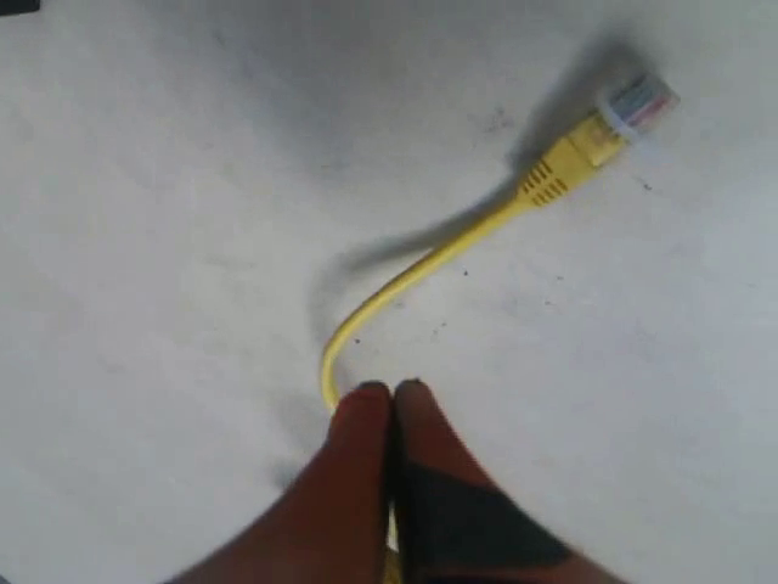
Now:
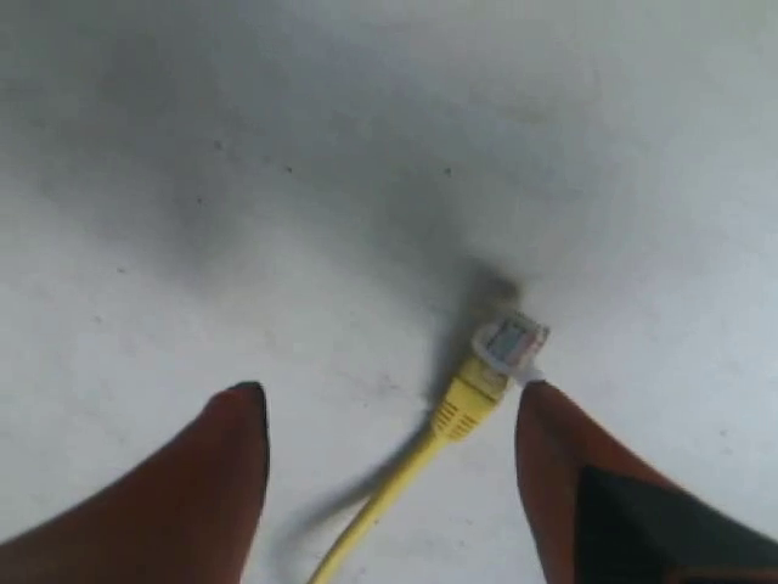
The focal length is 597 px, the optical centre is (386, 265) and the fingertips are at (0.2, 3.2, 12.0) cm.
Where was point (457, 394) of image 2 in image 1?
[557, 155]
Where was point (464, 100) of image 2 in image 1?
out of view
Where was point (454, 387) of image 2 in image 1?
[556, 146]
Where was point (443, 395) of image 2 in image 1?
[542, 153]
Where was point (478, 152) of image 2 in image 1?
out of view
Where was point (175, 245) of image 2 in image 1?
out of view
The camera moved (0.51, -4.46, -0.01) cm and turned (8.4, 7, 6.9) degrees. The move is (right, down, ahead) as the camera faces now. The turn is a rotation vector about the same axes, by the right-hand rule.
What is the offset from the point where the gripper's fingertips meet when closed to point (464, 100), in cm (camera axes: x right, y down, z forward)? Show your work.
Same point in image 1: out of view, so can't triangulate
Depth ≈ 12.6 cm
Right of the camera = (x - centre x) * depth / focal length = (464 - 386) * 12.6 / 597 = 1.6 cm
Down from the camera = (y - centre y) * depth / focal length = (100 - 265) * 12.6 / 597 = -3.5 cm
Offset = (right, down, depth) - fingertips = (1.6, -3.5, 12.6) - (0.2, 3.2, 12.0) = (1.4, -6.7, 0.6) cm
Between the fingers? no
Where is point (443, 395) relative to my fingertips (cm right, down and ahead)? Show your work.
Same point in image 1: (542, 153)
Lens distortion: small
With the camera's turn undone = (542, 153) rotated by (-8.4, -7, -6.9) degrees = (455, 230)
Parallax in y = 230 - 395 = -165 px
Pixels from centre = 230 - 265 = -35 px
Depth = (focal length * move down - pixels from centre * move ahead) / parallax = (597 * (-4.46) - (-35) * (-0.01)) / (-165) = (-2662.62 - 0.35) / (-165) = -2662.97 / (-165) = 16.1 cm
Right of the camera = (x - centre x) * depth / focal length = (443 - 386) * 16.1 / 597 = 1.5 cm
Down from the camera = (y - centre y) * depth / focal length = (395 - 265) * 16.1 / 597 = 3.5 cm
Offset = (right, down, depth) - fingertips = (1.5, 3.5, 16.1) - (0.2, 3.2, 12.0) = (1.3, 0.3, 4.1) cm
Between the fingers? no
